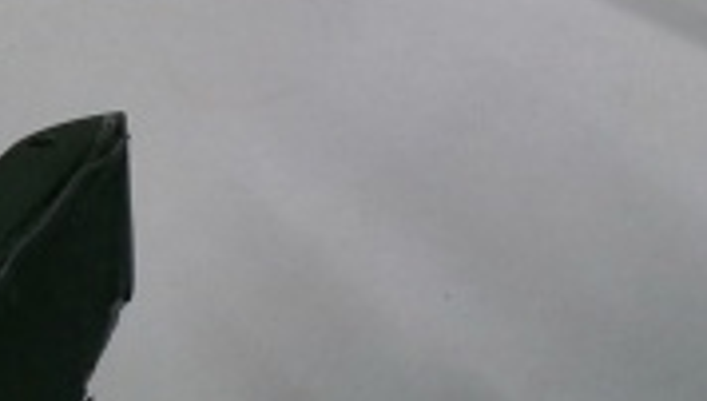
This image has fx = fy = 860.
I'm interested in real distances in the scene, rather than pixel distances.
Q: how far is it point (x=133, y=25) to point (x=653, y=121)
A: 0.121 m
Q: Estimate the camera's range to point (x=653, y=121).
A: 0.169 m
Q: Estimate the distance from the camera to point (x=434, y=121).
A: 0.176 m
